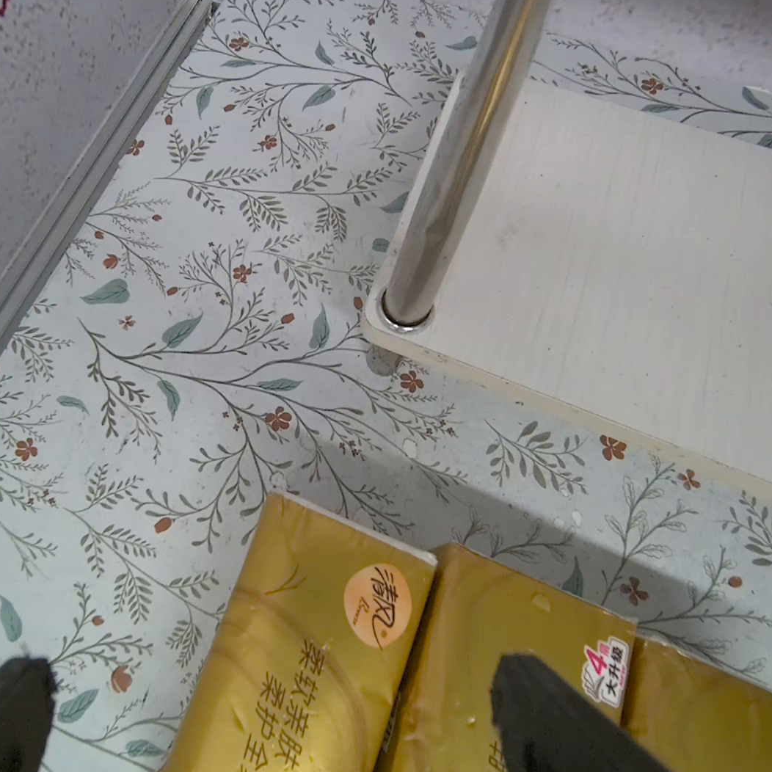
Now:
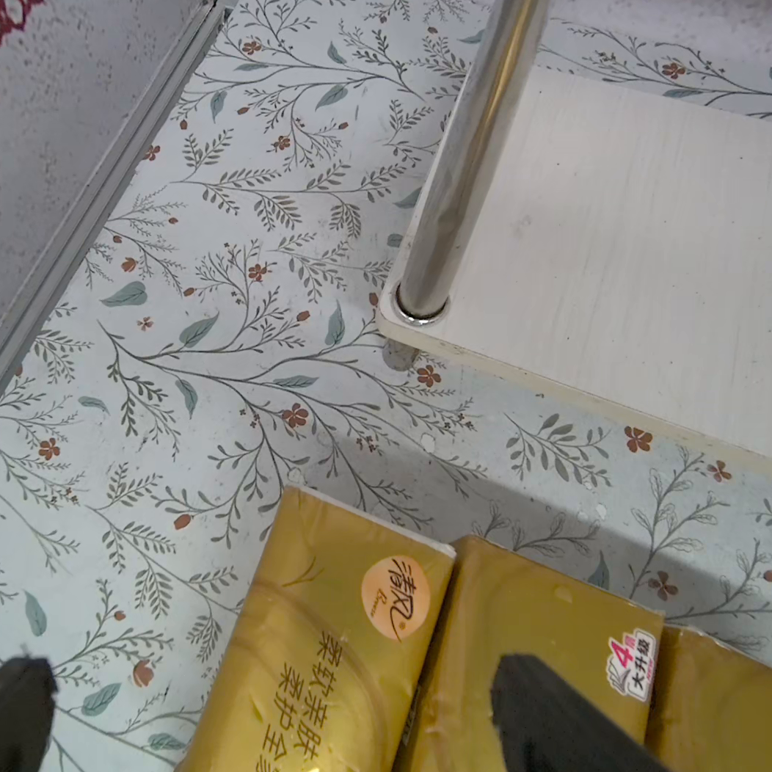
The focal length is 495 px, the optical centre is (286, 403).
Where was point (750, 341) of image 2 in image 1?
[721, 356]
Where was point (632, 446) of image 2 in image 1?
[607, 454]
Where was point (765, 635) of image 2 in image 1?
[729, 639]
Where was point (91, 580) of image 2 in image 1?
[68, 584]
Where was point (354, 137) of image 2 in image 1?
[341, 139]
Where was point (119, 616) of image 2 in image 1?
[98, 620]
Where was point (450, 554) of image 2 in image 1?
[431, 562]
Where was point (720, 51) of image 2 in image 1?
[697, 69]
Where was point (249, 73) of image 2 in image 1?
[236, 69]
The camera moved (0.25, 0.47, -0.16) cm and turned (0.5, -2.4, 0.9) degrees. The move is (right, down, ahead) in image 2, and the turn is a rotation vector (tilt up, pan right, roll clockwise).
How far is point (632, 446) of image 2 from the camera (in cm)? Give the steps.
Same point in image 1: (607, 454)
Lens distortion: small
Without the rotation = (607, 454) rotated by (-0.5, 2.4, -0.9) degrees = (638, 455)
Disparity in y = 455 - 446 = 9 px, too small to triangulate
Depth by eye ≈ 29.5 cm
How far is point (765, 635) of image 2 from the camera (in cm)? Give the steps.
Same point in image 1: (729, 639)
Lens distortion: small, but non-square pixels can throw off triangulation
Depth by eye ≈ 26.0 cm
